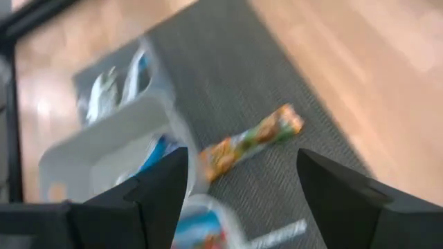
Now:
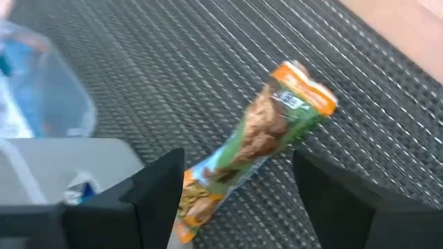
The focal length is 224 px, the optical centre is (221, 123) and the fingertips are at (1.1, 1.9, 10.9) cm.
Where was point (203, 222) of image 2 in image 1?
[224, 170]
